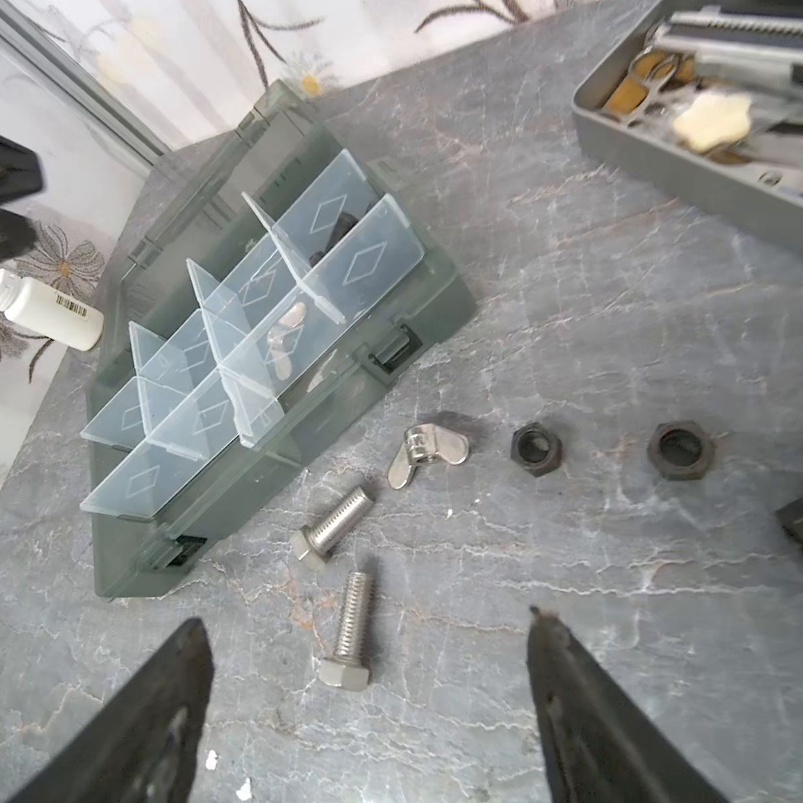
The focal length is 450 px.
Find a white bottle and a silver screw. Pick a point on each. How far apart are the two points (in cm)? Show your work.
White bottle: at (31, 302), depth ≈ 48.4 cm
Silver screw: at (316, 539), depth ≈ 25.4 cm
Difference across the image ≈ 37.0 cm
Depth difference = 48.4 - 25.4 = 23.0 cm
Straight-line distance = √(difference across the image² + depth difference²) = √(37.0² + 23.0²) = 43.6 cm
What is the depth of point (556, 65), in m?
0.30
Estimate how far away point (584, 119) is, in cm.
24.5
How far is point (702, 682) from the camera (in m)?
0.16
